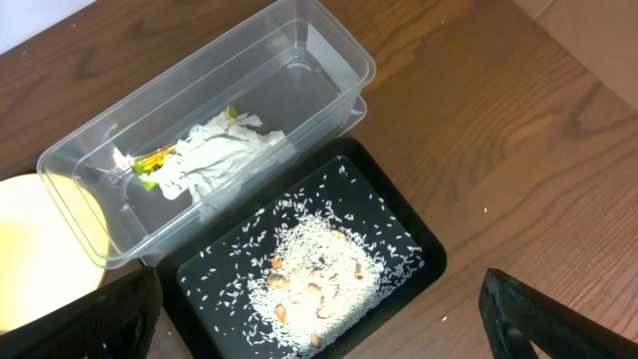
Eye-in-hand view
Estimate the straight-line distance from the gripper tips to the black tray seen at 375,199. Measure in cm. Number only. -> 31.2
